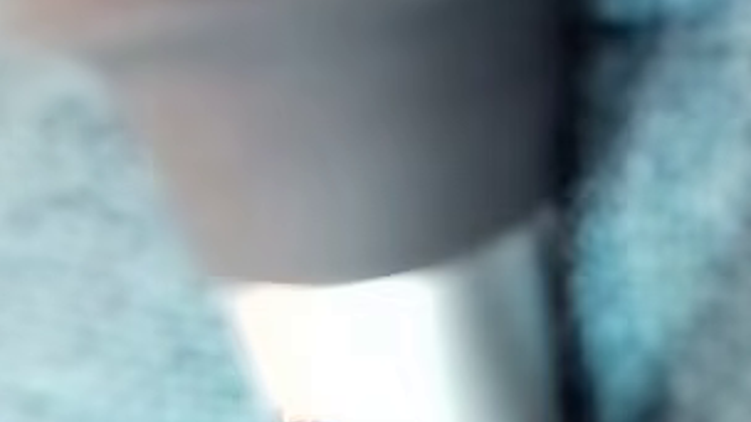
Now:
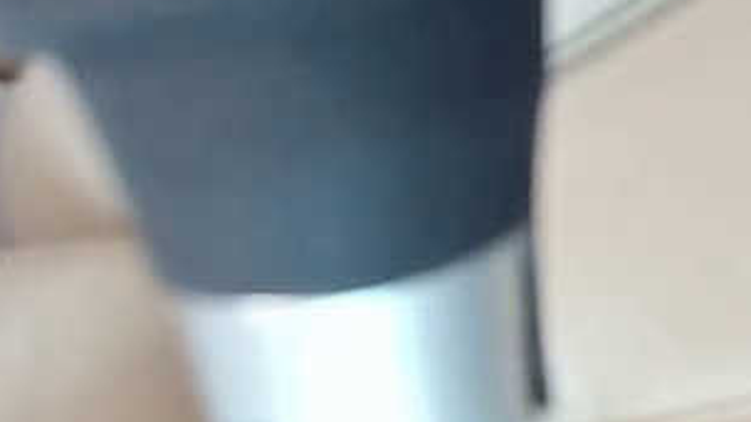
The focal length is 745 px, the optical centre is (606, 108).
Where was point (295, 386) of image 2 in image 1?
on the gripper
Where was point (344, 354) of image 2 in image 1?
on the gripper
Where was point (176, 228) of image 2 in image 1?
on the gripper
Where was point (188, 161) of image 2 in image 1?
on the gripper
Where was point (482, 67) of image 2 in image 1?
on the gripper
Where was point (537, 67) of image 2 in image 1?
on the gripper
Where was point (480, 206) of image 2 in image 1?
on the gripper
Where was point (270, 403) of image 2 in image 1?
on the gripper
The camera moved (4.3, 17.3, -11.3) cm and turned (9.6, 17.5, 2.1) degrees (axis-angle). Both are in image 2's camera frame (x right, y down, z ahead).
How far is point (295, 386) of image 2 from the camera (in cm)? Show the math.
In image 1: it moves with the camera, so can't triangulate
Depth by eye ≈ 7.6 cm
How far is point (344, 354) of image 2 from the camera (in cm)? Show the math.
In image 1: it moves with the camera, so can't triangulate
Depth by eye ≈ 7.0 cm
